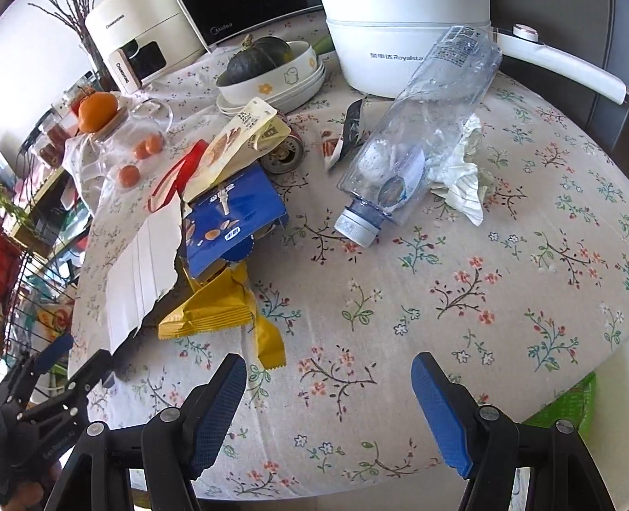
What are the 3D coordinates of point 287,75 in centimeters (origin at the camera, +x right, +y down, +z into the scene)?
(-3.9, -23.9, 31.9)

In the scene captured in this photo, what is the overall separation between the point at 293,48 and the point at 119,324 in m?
0.436

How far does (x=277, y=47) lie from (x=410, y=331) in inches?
15.33

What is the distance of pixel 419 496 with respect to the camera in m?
0.321

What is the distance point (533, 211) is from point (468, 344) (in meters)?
0.142

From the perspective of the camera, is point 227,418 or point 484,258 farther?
point 484,258

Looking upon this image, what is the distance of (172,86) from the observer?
0.465m

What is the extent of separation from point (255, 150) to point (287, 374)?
0.197m

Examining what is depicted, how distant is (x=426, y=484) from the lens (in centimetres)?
32.9

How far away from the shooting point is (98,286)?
318 mm

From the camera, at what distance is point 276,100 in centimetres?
33.5

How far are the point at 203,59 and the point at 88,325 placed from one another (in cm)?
51.5

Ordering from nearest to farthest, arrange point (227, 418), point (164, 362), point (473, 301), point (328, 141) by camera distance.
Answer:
point (227, 418) < point (473, 301) < point (164, 362) < point (328, 141)

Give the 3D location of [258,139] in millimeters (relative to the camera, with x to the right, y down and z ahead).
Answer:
(-52, -107, 240)

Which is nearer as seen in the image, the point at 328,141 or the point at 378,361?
the point at 378,361

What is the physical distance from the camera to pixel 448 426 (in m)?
0.067

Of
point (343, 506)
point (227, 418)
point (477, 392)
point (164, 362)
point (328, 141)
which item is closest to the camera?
point (227, 418)

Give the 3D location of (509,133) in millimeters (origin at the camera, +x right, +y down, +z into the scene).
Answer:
(224, -151, 254)

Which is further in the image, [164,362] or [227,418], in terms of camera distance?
[164,362]

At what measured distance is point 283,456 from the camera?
159 millimetres

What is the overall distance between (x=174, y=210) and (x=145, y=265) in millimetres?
64

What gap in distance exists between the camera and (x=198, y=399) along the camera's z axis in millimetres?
80

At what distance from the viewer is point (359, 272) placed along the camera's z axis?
0.217 m
